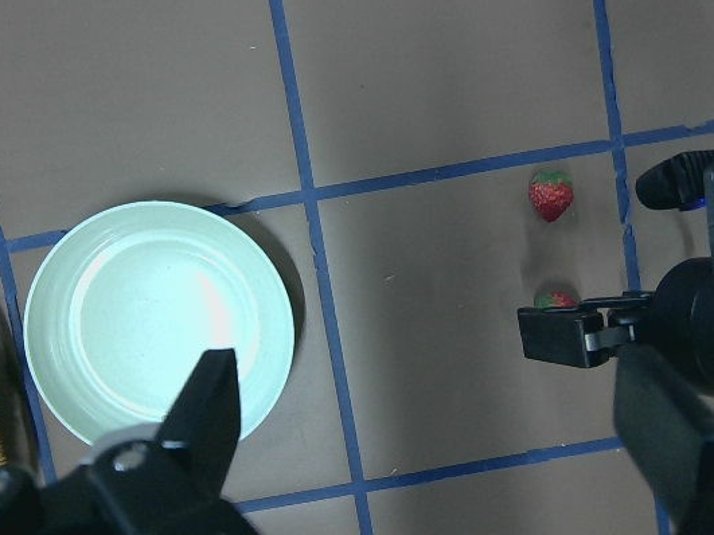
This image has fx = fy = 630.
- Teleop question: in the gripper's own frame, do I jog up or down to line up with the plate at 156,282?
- Down.
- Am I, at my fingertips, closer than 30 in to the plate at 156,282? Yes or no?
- Yes.
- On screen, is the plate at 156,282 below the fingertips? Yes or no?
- No.
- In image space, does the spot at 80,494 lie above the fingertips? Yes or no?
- No.
